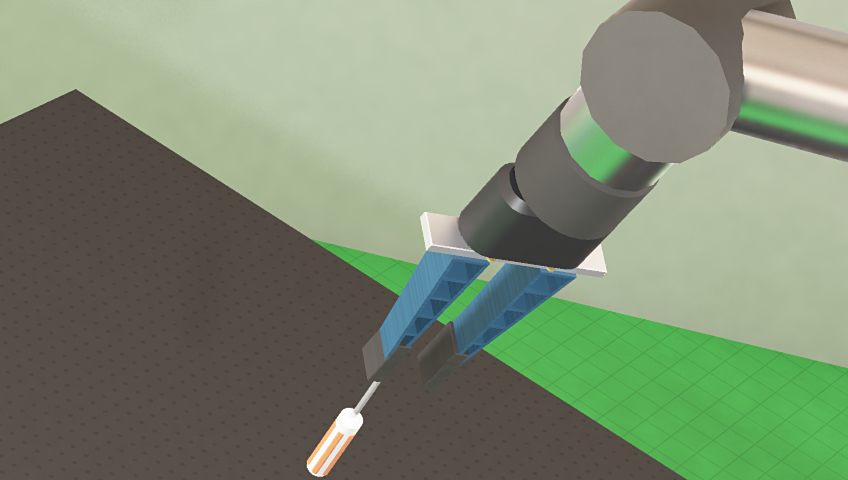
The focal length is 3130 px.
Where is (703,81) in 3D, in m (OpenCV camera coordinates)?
(0.123, -0.069, 1.374)

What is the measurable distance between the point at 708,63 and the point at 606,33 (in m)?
0.05

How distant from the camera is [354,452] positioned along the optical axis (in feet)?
7.13

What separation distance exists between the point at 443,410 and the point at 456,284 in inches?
27.61

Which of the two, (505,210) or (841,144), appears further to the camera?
(505,210)

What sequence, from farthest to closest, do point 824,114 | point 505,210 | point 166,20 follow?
point 166,20 → point 505,210 → point 824,114

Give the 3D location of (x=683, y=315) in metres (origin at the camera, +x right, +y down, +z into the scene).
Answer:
(0.338, 0.098, 4.086)

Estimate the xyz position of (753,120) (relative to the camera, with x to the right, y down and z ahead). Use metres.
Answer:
(0.146, -0.053, 1.390)

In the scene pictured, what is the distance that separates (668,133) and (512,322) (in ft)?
0.70

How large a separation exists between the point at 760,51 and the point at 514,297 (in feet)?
0.76

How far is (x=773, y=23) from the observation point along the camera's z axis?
139.1 cm

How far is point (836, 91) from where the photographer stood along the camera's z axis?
1369 millimetres

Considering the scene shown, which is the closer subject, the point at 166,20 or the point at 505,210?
the point at 505,210

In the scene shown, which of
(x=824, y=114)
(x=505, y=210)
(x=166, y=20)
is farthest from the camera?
(x=166, y=20)

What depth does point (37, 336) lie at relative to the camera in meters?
2.19

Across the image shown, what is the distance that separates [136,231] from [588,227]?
2.959ft

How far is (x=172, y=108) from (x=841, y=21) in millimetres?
845

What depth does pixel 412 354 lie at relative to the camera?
2.29 metres

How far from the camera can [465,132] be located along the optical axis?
3955 millimetres

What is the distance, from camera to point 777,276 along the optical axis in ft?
13.26

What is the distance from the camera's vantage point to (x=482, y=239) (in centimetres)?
150.1

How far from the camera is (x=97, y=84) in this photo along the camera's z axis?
3952 millimetres

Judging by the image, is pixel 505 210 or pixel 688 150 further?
pixel 505 210
